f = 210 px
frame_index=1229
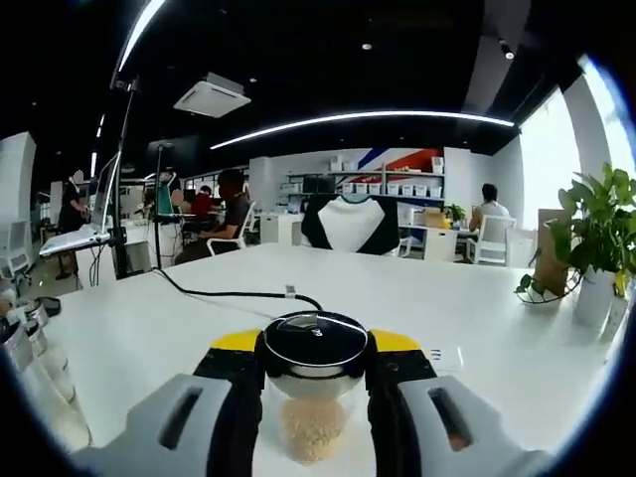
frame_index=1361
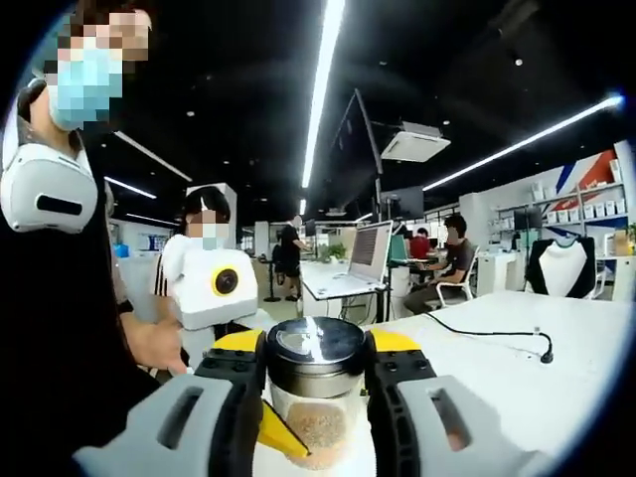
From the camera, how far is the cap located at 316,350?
9.3 centimeters
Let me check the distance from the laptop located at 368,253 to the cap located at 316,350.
83.6 centimeters
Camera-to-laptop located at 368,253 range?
89.6 centimeters
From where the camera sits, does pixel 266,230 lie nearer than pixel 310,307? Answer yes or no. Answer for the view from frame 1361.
No
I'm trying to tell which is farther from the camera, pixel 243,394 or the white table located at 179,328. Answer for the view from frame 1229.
The white table located at 179,328
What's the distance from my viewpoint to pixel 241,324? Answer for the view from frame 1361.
17.4 centimeters
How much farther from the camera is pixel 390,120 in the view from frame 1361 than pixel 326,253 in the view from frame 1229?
180.4 centimeters
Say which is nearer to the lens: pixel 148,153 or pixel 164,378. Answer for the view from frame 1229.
Pixel 164,378
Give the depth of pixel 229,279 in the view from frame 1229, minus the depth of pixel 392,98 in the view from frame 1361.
-174.2 centimeters
